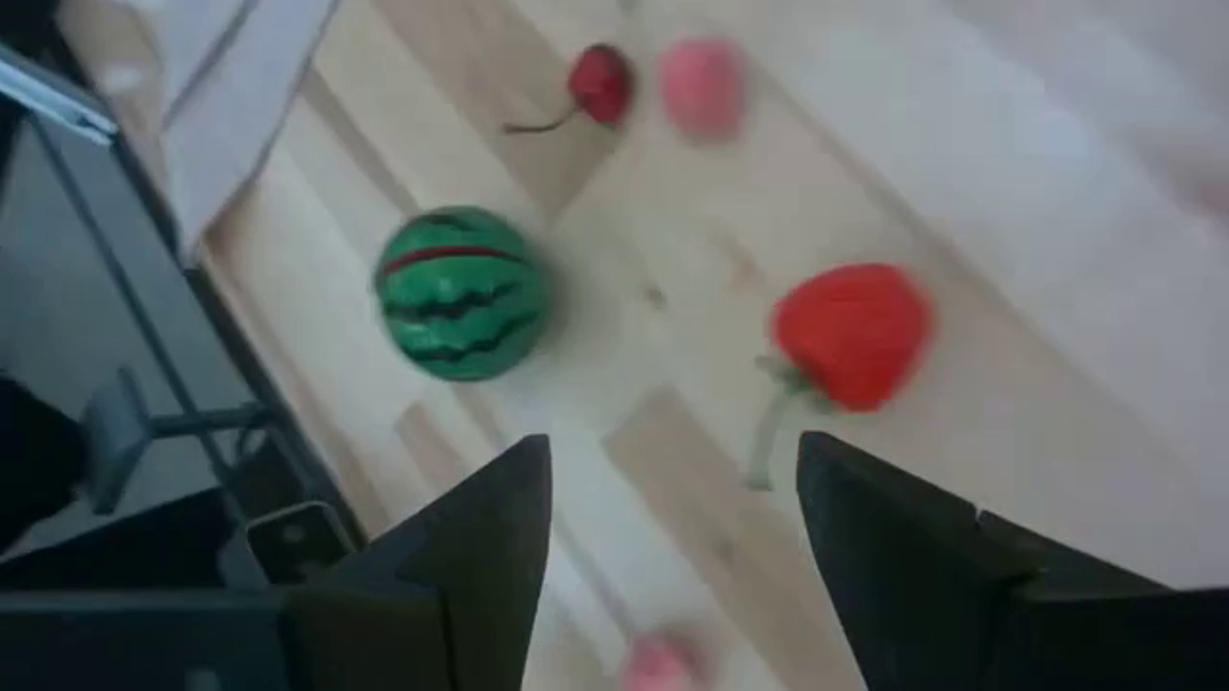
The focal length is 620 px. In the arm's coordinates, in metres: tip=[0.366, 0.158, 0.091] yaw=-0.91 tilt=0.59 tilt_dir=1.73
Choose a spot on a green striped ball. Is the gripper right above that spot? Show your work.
Green striped ball: pixel (461, 290)
Where the gripper would land: (812, 382)
Gap right in the picture ≈ -0.096 m
Gap up in the picture ≈ 0.028 m
Picture right, in the arm's axes = (cos(yaw), sin(yaw)) = (cos(-0.91), sin(-0.91)) = (0.614, -0.790)
Picture up, in the arm's axes = (-sin(yaw), cos(yaw)) = (0.790, 0.614)
Move = gap right × picture right + gap up × picture up = -0.096 × (0.614, -0.790) + 0.028 × (0.790, 0.614) = (-0.037, 0.093) m
Goal = tip + move = (0.366, 0.158) + (-0.037, 0.093) = (0.329, 0.251) m
Length of the move = √((-0.037)² + 0.093²) = 0.100 m
Lined up (within 0.02 m)? 0.100 ≥ 0.02, so no
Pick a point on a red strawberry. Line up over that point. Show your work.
Red strawberry: pixel (851, 331)
Where the gripper would land: (812, 382)
Gap right in the picture ≈ 0.017 m
Gap up in the picture ≈ 0.019 m
Picture right, in the arm's axes = (cos(yaw), sin(yaw)) = (cos(-0.91), sin(-0.91)) = (0.614, -0.790)
Picture up, in the arm's axes = (-sin(yaw), cos(yaw)) = (0.790, 0.614)
Move = gap right × picture right + gap up × picture up = 0.017 × (0.614, -0.790) + 0.019 × (0.790, 0.614) = (0.025, -0.002) m
Goal = tip + move = (0.366, 0.158) + (0.025, -0.002) = (0.391, 0.156) m
Length of the move = √(0.025² + (-0.002)²) = 0.025 m
Lined up to begin with (within 0.02 m)? 0.025 ≥ 0.02, so no
